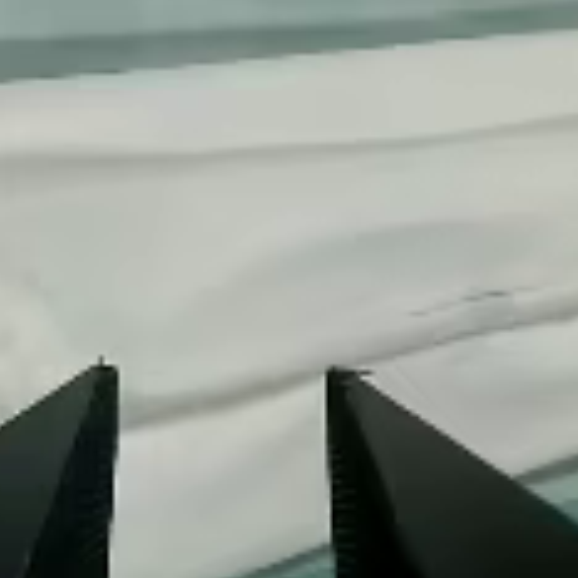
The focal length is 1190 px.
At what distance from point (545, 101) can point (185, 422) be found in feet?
0.563

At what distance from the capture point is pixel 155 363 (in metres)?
0.331

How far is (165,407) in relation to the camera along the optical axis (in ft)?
1.098

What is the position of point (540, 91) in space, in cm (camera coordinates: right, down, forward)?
(8.6, -6.8, 40.7)

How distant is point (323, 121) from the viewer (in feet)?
1.168

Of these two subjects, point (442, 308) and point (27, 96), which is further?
point (442, 308)

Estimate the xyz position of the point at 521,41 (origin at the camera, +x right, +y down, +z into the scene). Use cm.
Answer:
(7.8, -8.3, 40.0)

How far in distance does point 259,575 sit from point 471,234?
13.0 centimetres

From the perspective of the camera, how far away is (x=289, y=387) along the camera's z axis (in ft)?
1.176

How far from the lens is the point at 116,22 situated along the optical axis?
314 mm

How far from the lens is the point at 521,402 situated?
417 millimetres

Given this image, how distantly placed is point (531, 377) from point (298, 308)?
104 mm

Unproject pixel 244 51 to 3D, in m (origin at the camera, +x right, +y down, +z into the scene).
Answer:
(-0.013, -0.068, 0.338)

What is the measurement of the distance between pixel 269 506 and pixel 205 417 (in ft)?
0.123

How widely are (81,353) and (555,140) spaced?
0.189m

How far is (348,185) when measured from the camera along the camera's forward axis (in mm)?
364

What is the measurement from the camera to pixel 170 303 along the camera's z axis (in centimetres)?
33.2

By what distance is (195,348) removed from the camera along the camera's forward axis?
33.8cm
